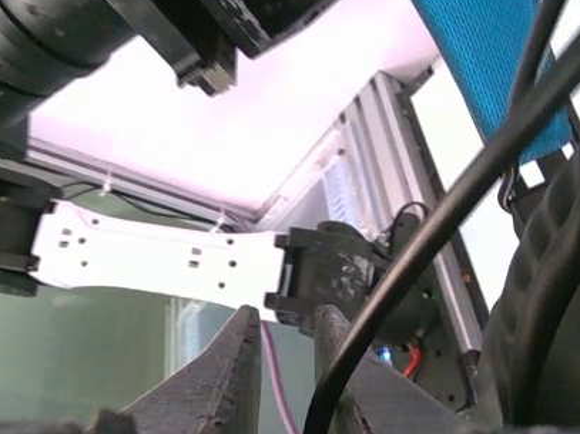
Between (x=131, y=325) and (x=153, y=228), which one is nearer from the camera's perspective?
(x=153, y=228)

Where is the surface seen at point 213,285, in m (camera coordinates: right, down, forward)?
(-0.059, 0.053, 0.467)

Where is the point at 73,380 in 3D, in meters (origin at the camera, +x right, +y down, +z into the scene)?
(-0.589, 0.446, 1.644)

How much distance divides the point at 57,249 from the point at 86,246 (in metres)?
0.02

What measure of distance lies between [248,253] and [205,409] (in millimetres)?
387

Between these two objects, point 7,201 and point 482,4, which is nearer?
point 482,4

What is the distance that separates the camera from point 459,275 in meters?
0.53

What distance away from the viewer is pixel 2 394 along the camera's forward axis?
161.1 cm

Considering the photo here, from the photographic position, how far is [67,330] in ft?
4.95

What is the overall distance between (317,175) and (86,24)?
1.954ft

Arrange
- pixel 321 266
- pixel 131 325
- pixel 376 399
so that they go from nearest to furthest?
pixel 376 399, pixel 321 266, pixel 131 325

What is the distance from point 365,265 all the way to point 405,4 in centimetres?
33.3

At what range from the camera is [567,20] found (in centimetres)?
50.2

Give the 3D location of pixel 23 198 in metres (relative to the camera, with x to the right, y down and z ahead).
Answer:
(-0.211, -0.014, 0.484)

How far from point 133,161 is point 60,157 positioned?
89 mm

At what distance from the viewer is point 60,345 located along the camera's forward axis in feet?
5.03

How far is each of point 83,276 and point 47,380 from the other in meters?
1.30

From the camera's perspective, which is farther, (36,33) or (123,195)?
(123,195)

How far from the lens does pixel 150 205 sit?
2.645 ft

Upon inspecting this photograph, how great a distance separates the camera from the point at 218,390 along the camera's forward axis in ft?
0.29

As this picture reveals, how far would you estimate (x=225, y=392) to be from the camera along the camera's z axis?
8.9 cm

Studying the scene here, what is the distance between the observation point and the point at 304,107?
757 mm

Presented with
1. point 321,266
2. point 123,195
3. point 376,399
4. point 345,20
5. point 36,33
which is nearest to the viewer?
point 376,399
